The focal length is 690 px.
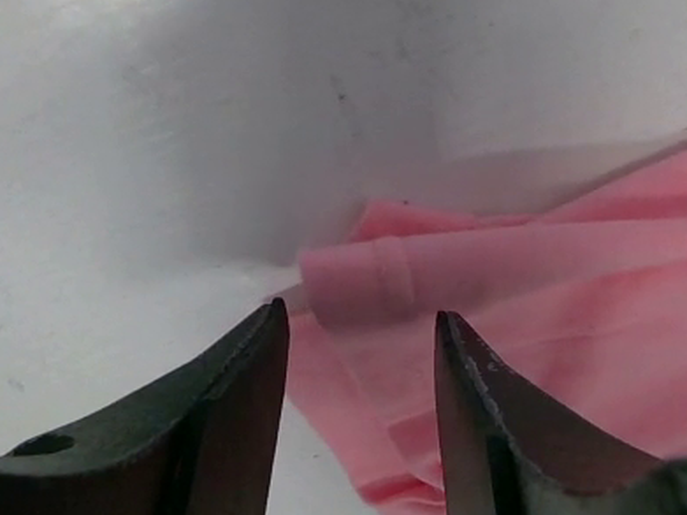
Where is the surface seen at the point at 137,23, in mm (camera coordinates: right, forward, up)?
(-40, 137, 46)

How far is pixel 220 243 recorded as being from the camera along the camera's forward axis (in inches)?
6.39

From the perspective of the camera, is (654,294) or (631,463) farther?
(654,294)

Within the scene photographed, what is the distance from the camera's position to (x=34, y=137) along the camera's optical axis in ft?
0.484

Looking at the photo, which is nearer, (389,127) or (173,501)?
(173,501)

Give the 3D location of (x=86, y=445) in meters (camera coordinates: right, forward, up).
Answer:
(-0.028, 0.076, -0.020)

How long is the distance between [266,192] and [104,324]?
54mm

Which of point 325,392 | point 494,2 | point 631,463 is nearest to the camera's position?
point 631,463

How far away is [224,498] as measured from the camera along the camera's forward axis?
96mm

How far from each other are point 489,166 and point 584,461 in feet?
0.313

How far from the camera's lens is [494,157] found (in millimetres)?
154

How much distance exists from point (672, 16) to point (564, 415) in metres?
0.097

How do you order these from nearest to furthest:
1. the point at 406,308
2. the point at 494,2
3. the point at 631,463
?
the point at 631,463 < the point at 494,2 < the point at 406,308

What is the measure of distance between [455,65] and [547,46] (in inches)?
0.78

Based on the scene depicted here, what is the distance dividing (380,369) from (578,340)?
0.165 ft

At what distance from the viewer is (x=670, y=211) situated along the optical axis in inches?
6.21

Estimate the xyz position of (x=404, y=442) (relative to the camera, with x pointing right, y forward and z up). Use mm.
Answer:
(17, 185, -49)

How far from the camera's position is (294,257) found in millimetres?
165

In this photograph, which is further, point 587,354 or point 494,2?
point 587,354

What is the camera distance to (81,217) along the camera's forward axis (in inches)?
6.20

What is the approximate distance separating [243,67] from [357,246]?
0.045 m

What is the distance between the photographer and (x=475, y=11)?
5.42 inches

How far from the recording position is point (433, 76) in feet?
0.473
